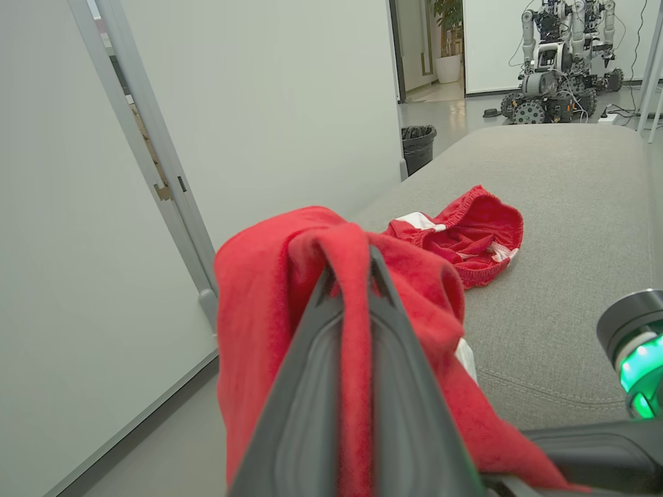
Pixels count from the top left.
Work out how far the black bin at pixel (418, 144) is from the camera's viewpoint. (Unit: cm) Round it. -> 144 centimetres
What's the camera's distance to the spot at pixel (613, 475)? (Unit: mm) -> 93 millimetres
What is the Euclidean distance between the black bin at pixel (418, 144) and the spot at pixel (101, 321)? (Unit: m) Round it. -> 1.28 metres
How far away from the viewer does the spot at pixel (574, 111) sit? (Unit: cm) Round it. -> 231 centimetres
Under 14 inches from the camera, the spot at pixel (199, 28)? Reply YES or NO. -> NO
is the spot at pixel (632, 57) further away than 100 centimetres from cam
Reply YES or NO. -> YES
